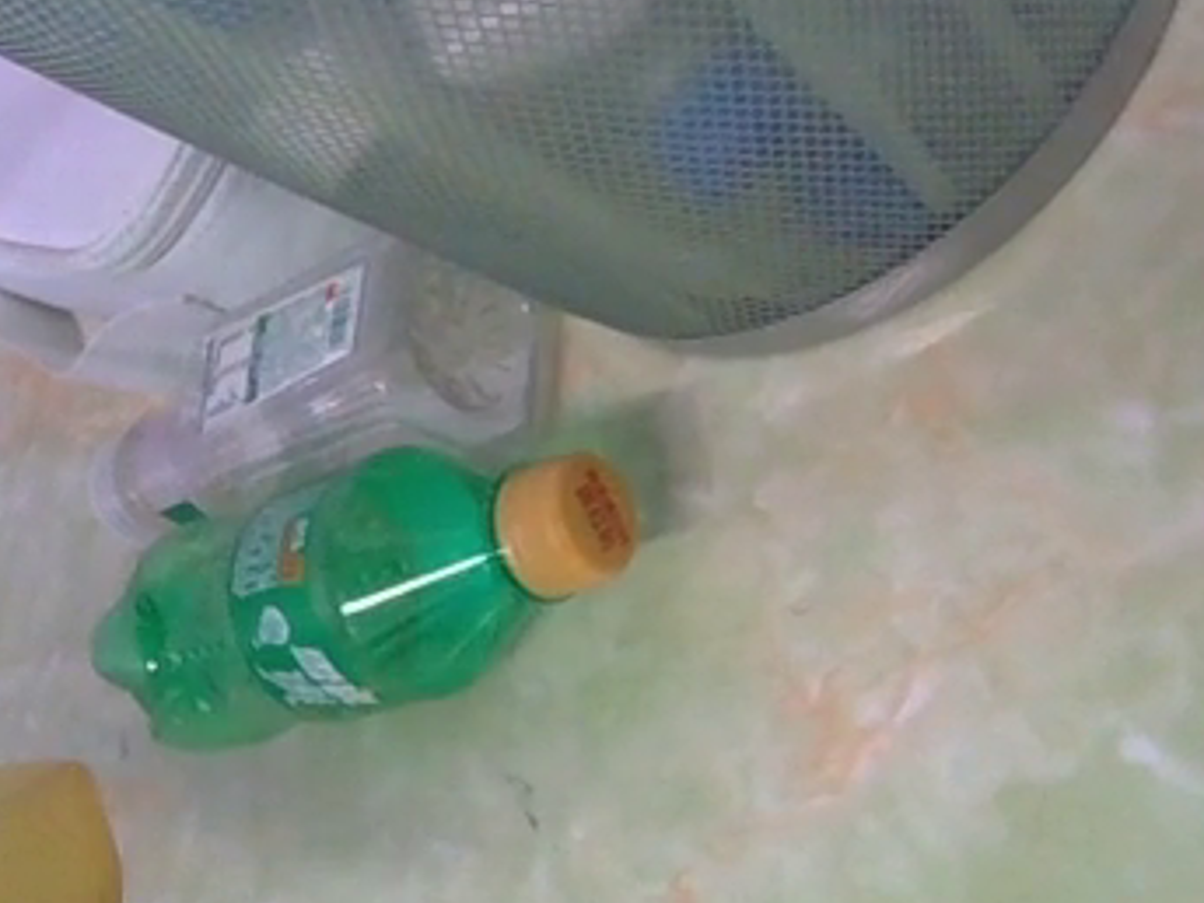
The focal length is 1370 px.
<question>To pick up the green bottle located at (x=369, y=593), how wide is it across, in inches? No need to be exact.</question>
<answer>I'd estimate 2 inches.</answer>
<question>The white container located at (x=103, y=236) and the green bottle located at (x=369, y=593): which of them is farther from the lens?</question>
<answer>The white container is farther.</answer>
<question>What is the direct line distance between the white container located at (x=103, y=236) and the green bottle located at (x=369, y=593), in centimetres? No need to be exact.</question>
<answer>About 14 centimetres, straight-line.</answer>
